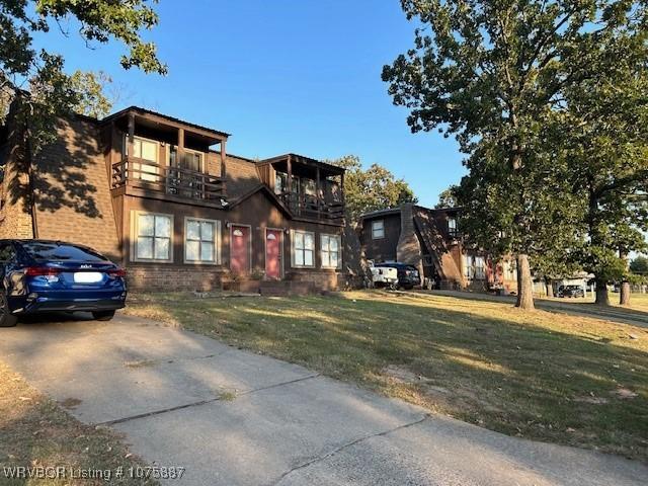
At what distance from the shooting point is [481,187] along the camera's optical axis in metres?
19.6

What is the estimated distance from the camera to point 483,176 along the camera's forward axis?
1980 centimetres

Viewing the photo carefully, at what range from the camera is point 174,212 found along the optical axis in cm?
1786

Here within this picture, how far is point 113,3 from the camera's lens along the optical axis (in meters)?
10.2

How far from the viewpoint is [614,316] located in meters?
20.1

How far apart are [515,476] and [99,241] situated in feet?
48.8

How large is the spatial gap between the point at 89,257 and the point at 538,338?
991 cm

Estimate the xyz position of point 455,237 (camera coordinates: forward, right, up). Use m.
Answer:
(37.38, 9.83, 0.42)

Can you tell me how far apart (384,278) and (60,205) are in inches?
705

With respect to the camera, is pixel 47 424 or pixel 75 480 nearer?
pixel 75 480

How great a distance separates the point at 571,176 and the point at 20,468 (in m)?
19.6

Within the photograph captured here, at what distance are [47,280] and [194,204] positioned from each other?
10582 mm

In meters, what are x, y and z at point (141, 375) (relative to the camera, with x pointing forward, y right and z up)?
(6.22, -2.28, -1.65)

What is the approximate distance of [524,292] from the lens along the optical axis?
19156 millimetres

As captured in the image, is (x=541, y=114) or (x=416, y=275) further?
(x=416, y=275)

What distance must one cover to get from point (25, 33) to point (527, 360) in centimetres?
1405

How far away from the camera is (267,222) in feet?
71.4

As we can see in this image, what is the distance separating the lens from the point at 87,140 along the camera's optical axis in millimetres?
17656

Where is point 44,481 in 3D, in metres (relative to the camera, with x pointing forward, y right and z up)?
(3.39, -1.90, -1.62)

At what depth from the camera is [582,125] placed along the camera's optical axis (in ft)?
55.0

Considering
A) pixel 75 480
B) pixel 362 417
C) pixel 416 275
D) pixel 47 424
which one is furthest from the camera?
pixel 416 275

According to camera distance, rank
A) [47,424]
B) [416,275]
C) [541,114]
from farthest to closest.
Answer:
[416,275] → [541,114] → [47,424]

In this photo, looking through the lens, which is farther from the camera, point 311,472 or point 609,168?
point 609,168
